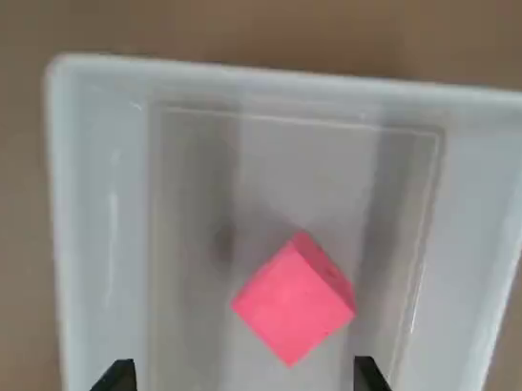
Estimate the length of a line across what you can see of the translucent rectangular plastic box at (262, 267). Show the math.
True size ~ 23.9 cm
Opposite edges: (54, 251), (509, 288)
Size in pixels = sqrt((509 - 54)**2 + (288 - 251)**2) = 457 px
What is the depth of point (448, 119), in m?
0.233
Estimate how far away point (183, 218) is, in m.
0.292
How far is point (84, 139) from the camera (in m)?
0.207
